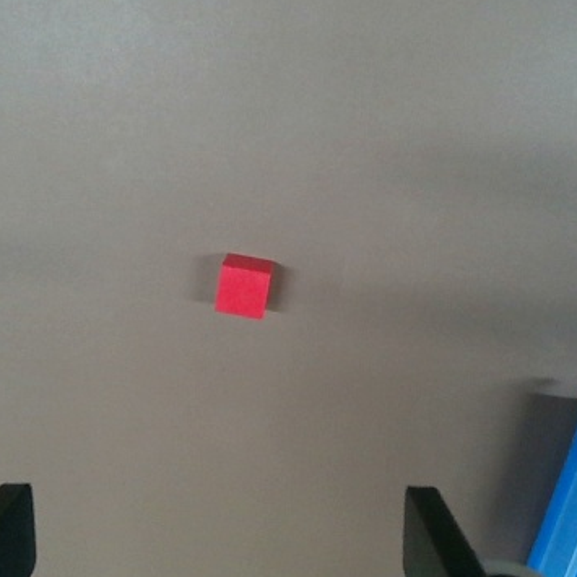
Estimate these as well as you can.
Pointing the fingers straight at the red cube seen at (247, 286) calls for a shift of 0.1 centimeters right and 3.8 centimeters up.
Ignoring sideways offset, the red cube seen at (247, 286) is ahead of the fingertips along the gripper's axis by 28.5 centimeters.
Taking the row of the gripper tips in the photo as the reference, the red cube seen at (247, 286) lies above it.
